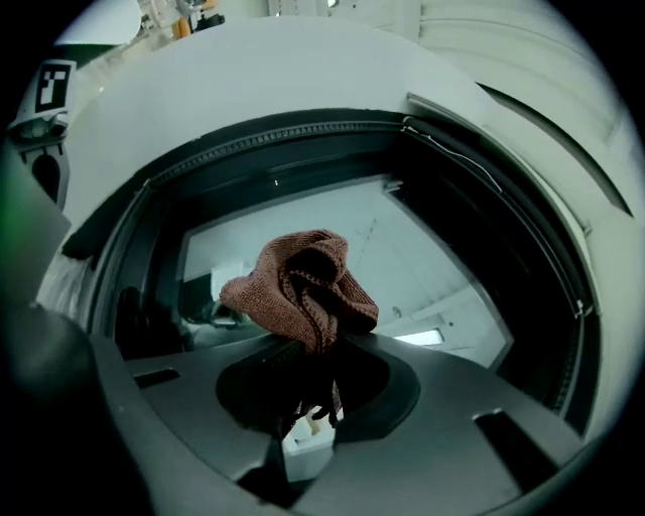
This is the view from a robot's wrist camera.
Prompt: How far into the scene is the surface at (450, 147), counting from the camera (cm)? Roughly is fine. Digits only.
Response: 27

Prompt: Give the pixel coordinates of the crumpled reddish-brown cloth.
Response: (298, 285)

